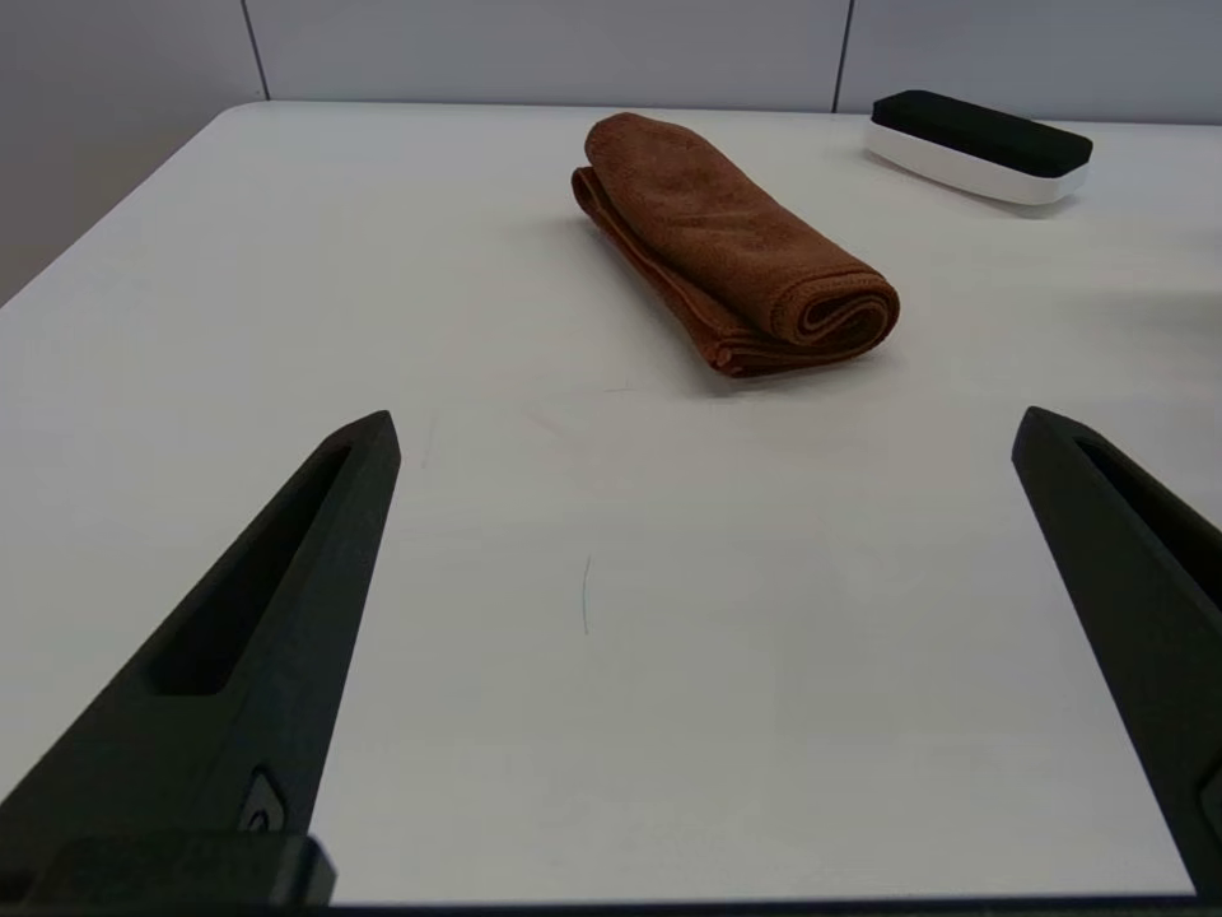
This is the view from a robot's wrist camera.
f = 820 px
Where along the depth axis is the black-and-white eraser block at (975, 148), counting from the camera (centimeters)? Approximately 50.1 cm.
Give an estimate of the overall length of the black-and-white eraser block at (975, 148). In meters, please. Approximately 0.138 m.
